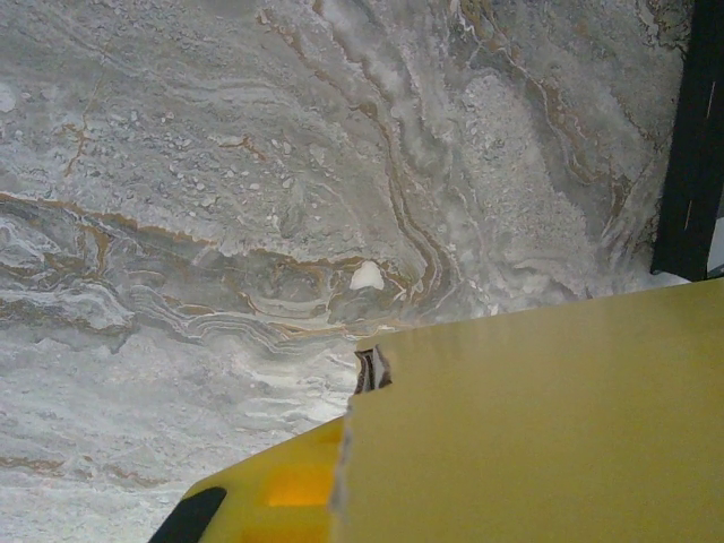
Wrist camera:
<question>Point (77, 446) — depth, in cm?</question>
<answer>22.3</answer>
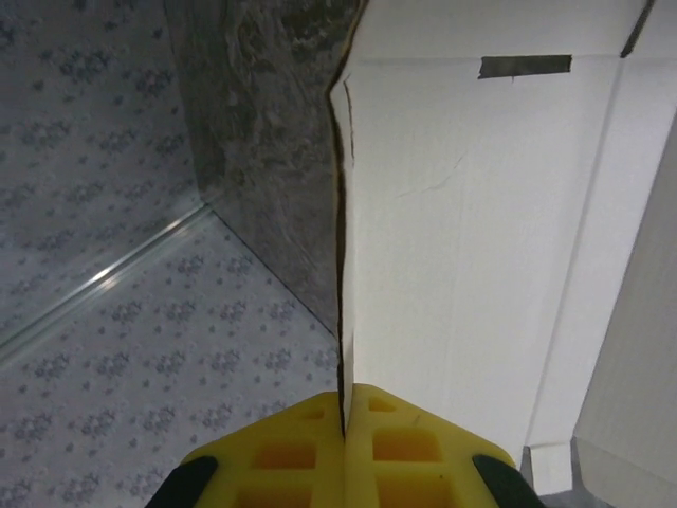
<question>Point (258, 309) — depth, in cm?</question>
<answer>74.0</answer>
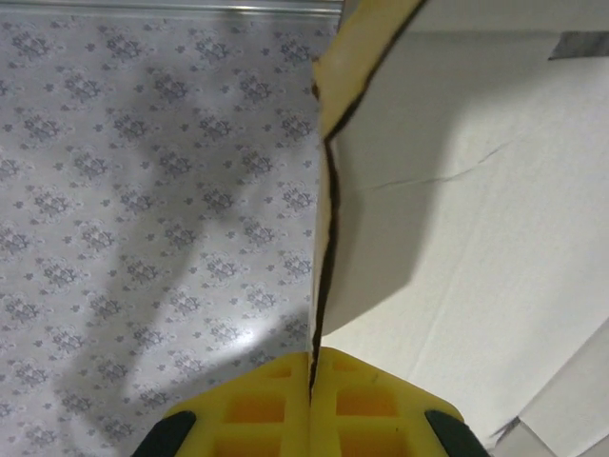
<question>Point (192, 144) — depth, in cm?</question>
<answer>59.0</answer>
